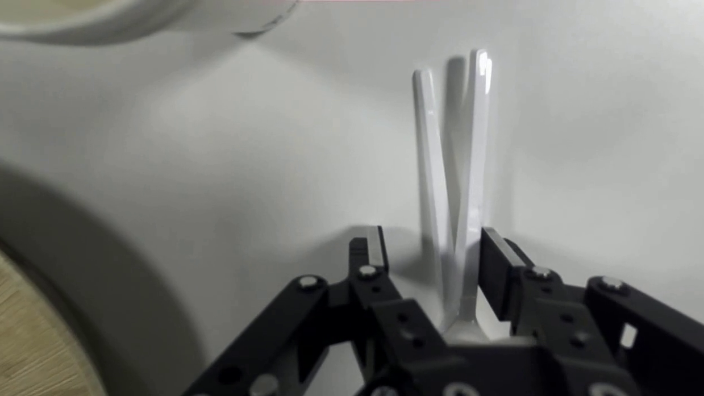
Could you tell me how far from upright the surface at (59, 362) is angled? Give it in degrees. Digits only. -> 87
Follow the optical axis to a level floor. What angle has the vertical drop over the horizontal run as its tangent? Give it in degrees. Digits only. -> 73
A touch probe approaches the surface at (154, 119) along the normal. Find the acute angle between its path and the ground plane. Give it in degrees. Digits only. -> 90
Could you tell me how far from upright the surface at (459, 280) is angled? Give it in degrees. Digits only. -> 69
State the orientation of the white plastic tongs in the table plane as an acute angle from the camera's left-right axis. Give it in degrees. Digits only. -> 85
